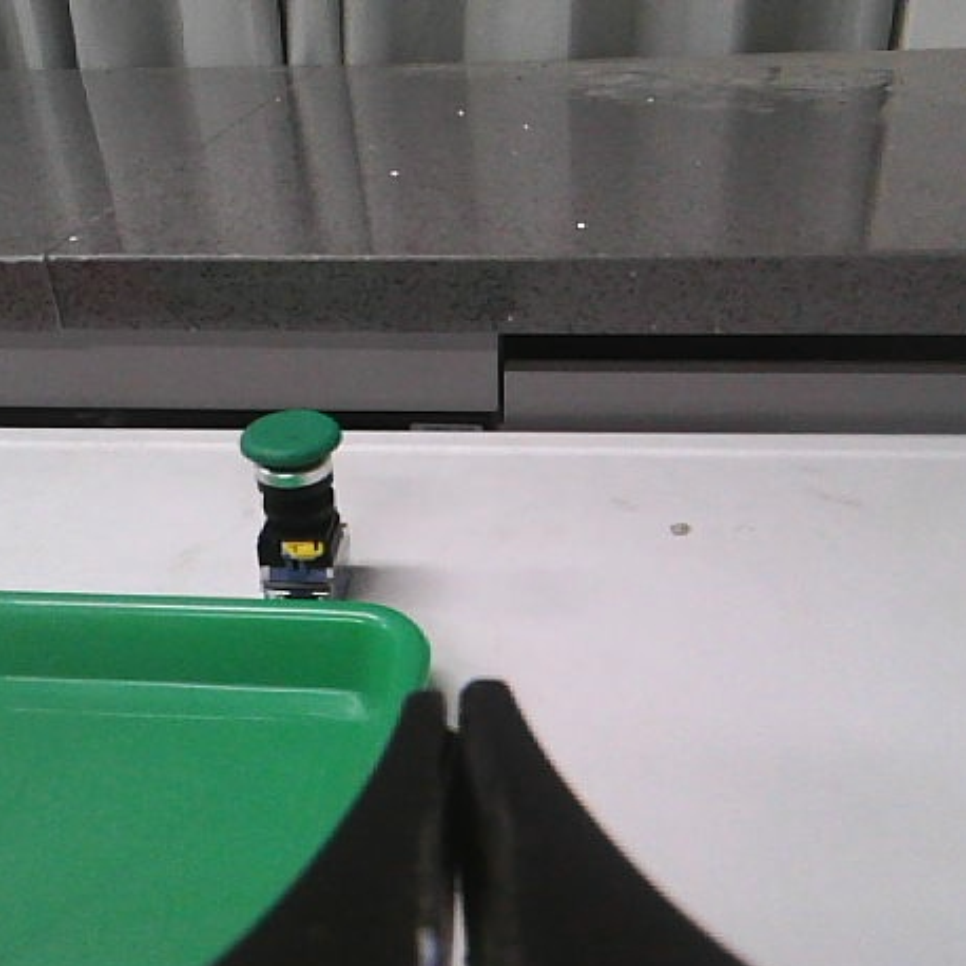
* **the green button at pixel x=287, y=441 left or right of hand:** Left
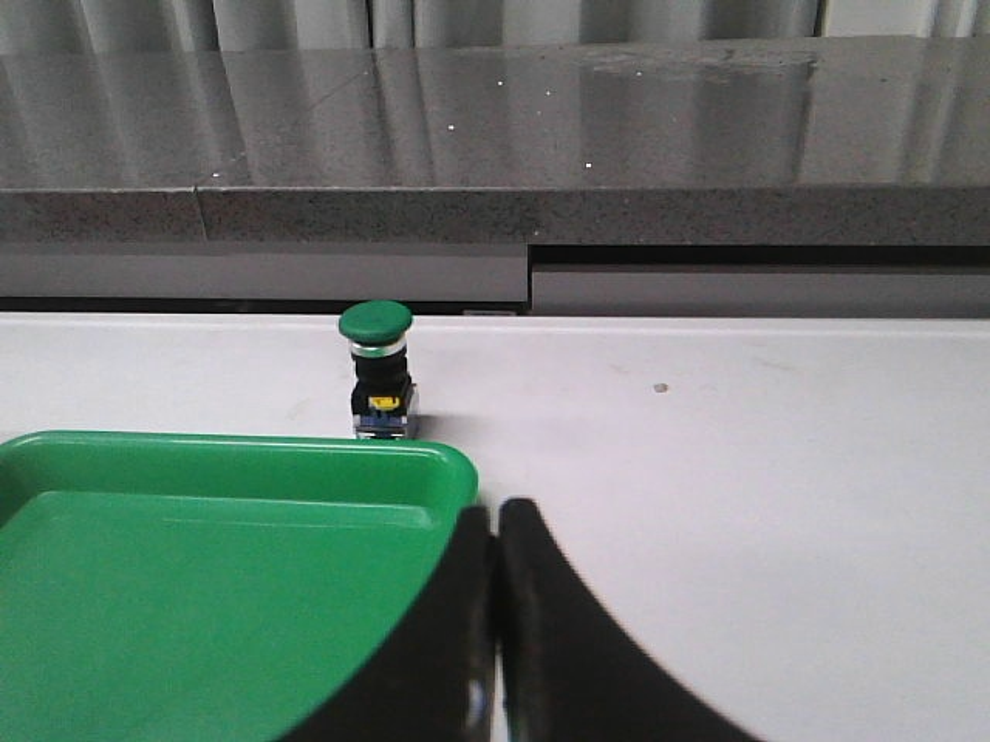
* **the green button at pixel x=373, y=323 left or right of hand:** Left
